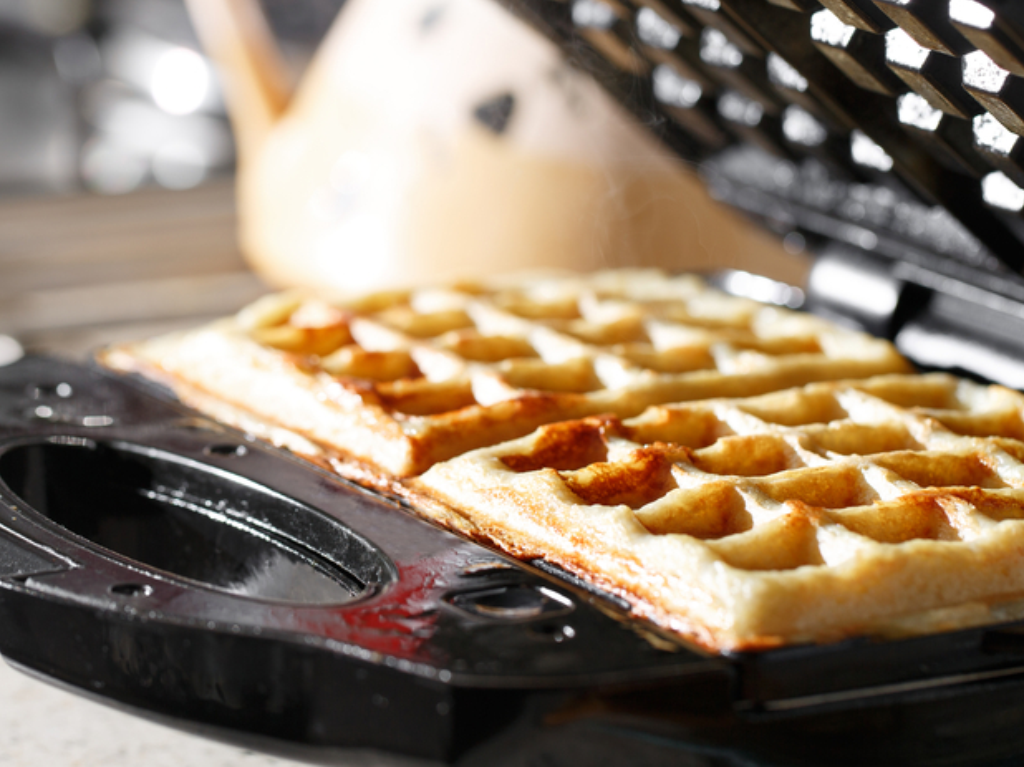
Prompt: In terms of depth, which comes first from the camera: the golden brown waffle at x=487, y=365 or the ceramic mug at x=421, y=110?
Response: the golden brown waffle

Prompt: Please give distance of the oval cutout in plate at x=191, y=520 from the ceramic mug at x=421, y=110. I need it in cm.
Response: 14.7 centimeters

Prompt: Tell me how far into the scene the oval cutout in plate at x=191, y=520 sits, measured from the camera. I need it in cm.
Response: 35.3 centimeters

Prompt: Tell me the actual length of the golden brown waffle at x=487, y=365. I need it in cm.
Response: 13.3 centimeters

